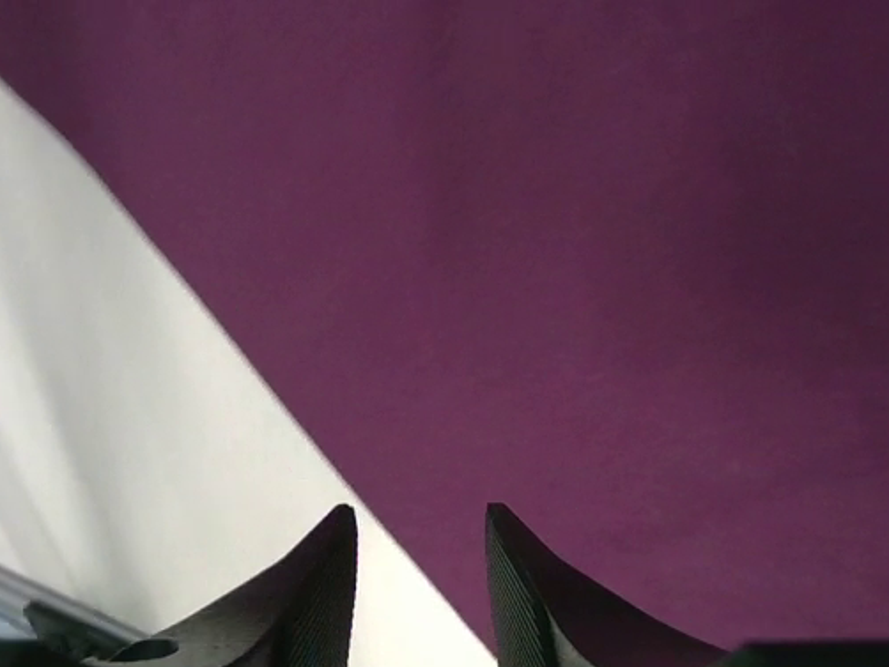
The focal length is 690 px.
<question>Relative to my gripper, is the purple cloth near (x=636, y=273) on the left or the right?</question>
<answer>right</answer>
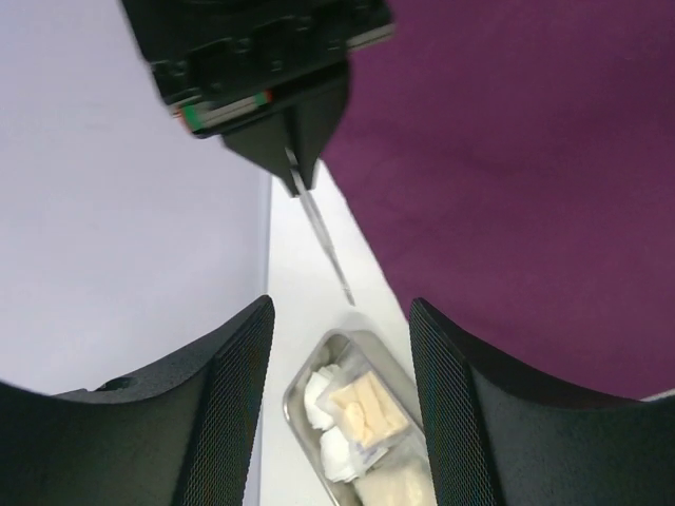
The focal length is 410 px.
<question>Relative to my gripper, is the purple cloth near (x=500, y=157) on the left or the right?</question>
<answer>right</answer>
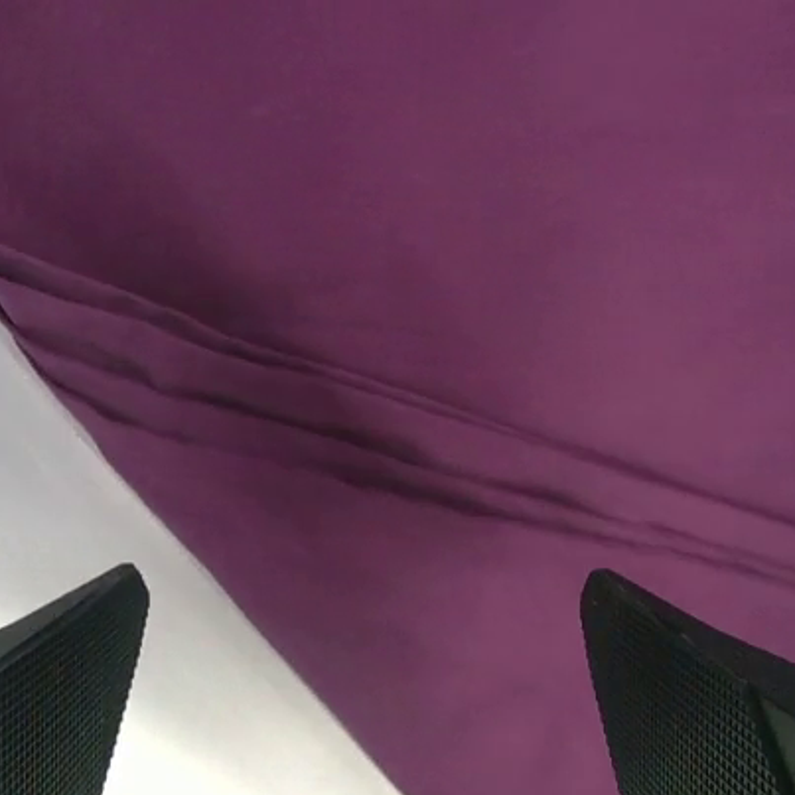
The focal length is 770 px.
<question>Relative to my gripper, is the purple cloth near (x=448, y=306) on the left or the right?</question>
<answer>right</answer>
